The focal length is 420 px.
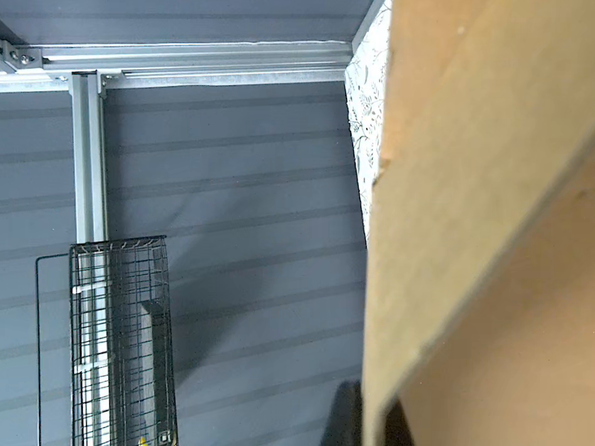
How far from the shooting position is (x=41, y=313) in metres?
0.616

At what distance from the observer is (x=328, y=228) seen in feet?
2.188

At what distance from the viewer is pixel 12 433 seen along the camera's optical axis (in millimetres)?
610

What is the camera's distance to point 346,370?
663 mm

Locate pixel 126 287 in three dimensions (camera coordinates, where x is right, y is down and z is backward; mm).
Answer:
(-218, 75, -623)

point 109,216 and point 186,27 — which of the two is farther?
point 109,216

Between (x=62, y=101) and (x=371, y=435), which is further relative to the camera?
(x=62, y=101)

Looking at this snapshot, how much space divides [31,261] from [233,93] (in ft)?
1.087

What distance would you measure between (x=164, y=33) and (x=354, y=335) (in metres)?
0.489

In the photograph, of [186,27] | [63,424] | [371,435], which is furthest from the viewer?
[63,424]

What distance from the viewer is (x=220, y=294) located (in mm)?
646

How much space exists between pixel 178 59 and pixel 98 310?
331mm

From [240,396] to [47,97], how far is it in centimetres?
46.5

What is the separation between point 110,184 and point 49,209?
0.074 m

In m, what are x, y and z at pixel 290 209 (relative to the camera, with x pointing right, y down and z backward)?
(-0.007, -0.021, -0.661)

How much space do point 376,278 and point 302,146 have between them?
1.946ft

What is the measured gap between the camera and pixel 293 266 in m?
0.659

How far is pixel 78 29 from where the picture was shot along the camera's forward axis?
1.844 feet

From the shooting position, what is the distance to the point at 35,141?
621mm

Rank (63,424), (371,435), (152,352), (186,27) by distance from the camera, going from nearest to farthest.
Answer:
(371,435)
(152,352)
(186,27)
(63,424)

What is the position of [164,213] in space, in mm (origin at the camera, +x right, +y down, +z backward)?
(-180, -17, -640)

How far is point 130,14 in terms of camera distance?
1.745 ft

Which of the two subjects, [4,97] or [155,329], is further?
[4,97]
